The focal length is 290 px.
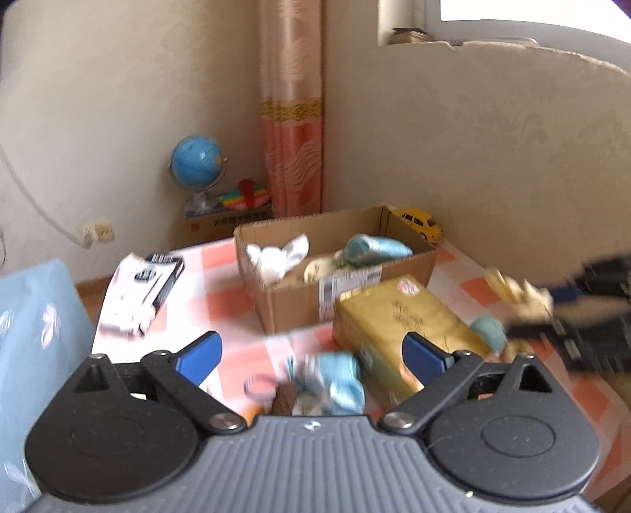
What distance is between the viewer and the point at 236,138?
111.3cm

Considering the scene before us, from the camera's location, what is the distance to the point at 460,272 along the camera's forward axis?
409mm

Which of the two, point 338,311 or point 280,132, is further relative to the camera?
point 280,132

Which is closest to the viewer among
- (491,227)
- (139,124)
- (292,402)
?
(292,402)

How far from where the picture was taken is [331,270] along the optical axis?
356 millimetres

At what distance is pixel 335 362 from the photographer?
0.762 ft

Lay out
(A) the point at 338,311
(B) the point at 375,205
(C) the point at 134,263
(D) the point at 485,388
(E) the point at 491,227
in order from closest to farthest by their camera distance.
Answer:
1. (D) the point at 485,388
2. (A) the point at 338,311
3. (E) the point at 491,227
4. (C) the point at 134,263
5. (B) the point at 375,205

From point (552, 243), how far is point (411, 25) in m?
0.562

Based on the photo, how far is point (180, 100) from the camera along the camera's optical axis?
93.5 cm

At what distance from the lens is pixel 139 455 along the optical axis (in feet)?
0.142

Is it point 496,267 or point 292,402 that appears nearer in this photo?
point 292,402

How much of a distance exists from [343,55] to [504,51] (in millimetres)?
489

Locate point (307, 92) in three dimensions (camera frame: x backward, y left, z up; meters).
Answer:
(-0.750, 0.013, 0.500)

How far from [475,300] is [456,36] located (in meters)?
0.488

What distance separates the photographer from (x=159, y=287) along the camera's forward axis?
0.349 m

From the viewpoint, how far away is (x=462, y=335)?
229 millimetres

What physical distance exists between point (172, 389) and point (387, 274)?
0.279 m

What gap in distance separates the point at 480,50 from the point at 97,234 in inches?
56.04

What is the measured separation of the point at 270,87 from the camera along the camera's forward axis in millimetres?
764

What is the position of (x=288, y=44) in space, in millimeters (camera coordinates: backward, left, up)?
(-641, 64, 608)

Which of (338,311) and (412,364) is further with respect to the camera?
(338,311)

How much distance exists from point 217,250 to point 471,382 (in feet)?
1.419

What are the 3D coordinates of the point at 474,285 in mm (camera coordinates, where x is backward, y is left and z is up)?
(-378, -235, -30)
